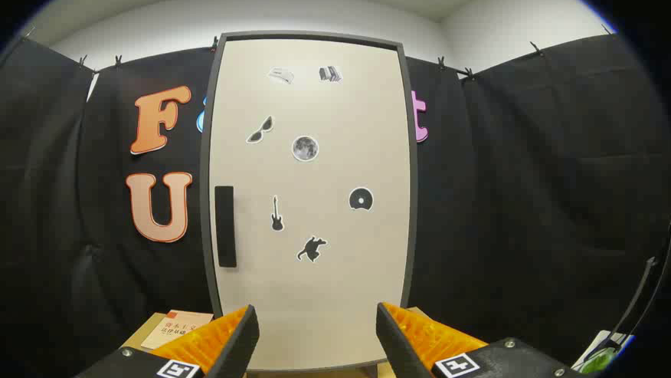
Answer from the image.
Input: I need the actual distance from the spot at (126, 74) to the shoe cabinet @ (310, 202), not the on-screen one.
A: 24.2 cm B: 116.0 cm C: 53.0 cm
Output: B: 116.0 cm
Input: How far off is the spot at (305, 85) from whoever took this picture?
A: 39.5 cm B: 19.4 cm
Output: A: 39.5 cm
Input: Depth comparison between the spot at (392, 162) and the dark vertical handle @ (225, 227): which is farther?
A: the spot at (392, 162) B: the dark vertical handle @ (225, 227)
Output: A: the spot at (392, 162)
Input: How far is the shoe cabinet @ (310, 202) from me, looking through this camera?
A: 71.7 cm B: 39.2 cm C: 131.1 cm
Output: B: 39.2 cm
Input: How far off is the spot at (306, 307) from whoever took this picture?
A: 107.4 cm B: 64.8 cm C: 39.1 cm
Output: C: 39.1 cm
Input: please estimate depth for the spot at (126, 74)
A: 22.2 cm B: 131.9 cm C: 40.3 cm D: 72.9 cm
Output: D: 72.9 cm
